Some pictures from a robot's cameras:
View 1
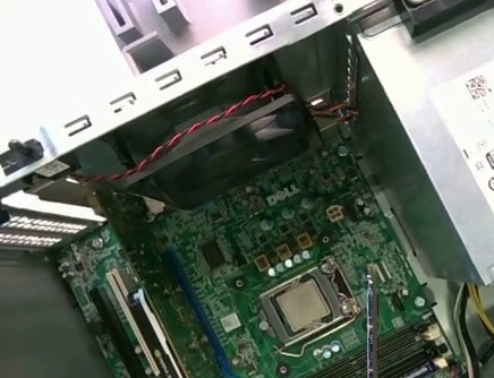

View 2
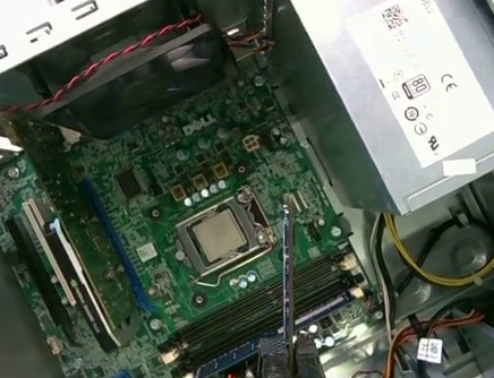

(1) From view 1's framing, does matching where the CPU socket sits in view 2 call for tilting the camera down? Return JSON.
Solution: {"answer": "yes"}
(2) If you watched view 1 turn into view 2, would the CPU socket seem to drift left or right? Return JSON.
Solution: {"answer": "left"}
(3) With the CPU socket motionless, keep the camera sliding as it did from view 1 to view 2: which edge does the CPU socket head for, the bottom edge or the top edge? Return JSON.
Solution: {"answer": "the top edge"}
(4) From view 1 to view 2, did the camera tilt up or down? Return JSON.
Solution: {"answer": "down"}
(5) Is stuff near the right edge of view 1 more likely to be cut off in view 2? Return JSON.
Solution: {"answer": "no"}
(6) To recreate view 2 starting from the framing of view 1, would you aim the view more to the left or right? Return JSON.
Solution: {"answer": "right"}
